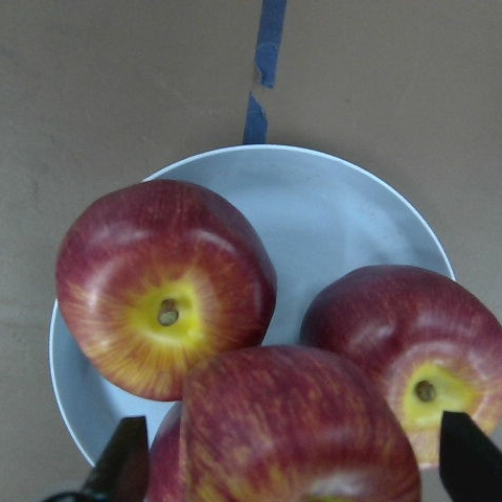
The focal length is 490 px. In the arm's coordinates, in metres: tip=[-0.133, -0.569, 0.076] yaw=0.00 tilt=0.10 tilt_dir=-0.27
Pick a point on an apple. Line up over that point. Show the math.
Apple: pixel (295, 419)
Spot straight below the gripper: (266, 351)
Error right in the picture ≈ -0.005 m, ignoring height (the point only appears right of the landing spot because of the viewpoint)
Error up in the picture ≈ 0.025 m, ignoring height (the point only appears below the landing spot because of the viewpoint)
Picture right, in the arm's axes = (cos(yaw), sin(yaw)) = (cos(0.00), sin(0.00)) = (1.000, 0.000)
Picture up, in the arm's axes = (-sin(yaw), cos(yaw)) = (0.000, 1.000)
Move = error right · picture right + error up · picture up = -0.005 · (1.000, 0.000) + 0.025 · (0.000, 1.000) = (-0.005, 0.025) m
Goal = tip + move = (-0.133, -0.569) + (-0.005, 0.025) = (-0.138, -0.544) m
Length of the move = √((-0.005)² + 0.025²) = 0.025 m
Lined up to begin with (within 0.02 m)? 0.025 ≥ 0.02, so no
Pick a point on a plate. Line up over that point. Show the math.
Plate: pixel (326, 209)
Spot straight below the gripper: (266, 351)
Error right in the picture ≈ 0.028 m
Error up in the picture ≈ 0.069 m
Picture right, in the arm's axes = (cos(yaw), sin(yaw)) = (cos(0.00), sin(0.00)) = (1.000, 0.000)
Picture up, in the arm's axes = (-sin(yaw), cos(yaw)) = (0.000, 1.000)
Move = error right · picture right + error up · picture up = 0.028 · (1.000, 0.000) + 0.069 · (0.000, 1.000) = (0.028, 0.069) m
Goal = tip + move = (-0.133, -0.569) + (0.028, 0.069) = (-0.105, -0.500) m
Length of the move = √(0.028² + 0.069²) = 0.074 m
Lined up to begin with (within 0.02 m)? 0.074 ≥ 0.02, so no
